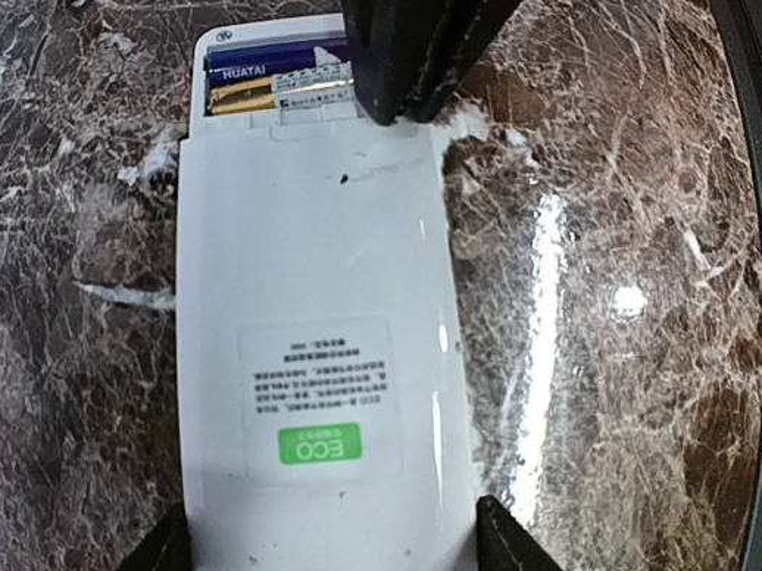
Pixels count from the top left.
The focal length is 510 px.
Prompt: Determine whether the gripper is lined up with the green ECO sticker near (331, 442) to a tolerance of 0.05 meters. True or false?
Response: true

